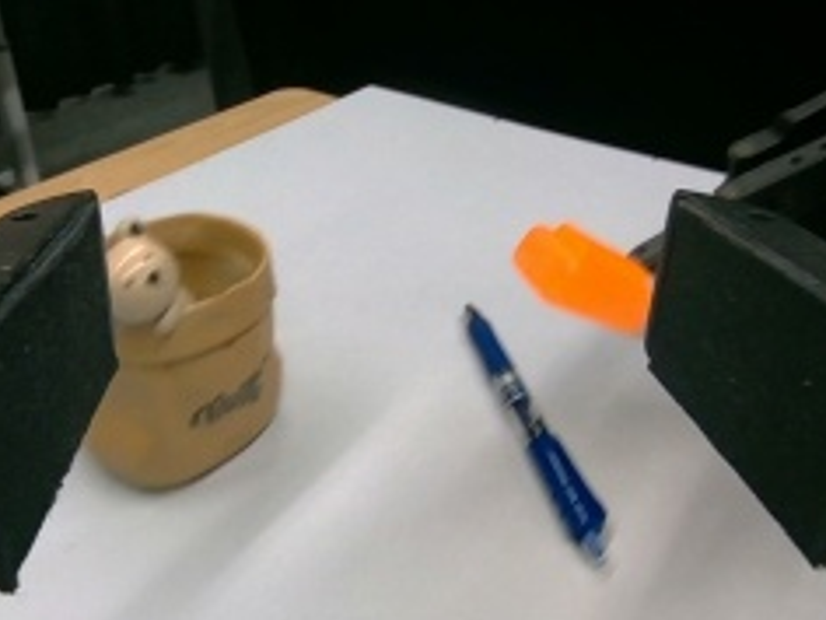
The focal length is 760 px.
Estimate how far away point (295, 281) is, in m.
0.412
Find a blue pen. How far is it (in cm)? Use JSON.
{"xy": [582, 513], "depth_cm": 26.6}
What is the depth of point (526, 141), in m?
0.563
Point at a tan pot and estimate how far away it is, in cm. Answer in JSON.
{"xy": [187, 408], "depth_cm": 27.1}
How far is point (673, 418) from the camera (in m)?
0.316
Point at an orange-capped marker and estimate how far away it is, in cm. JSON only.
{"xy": [582, 274], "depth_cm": 21.1}
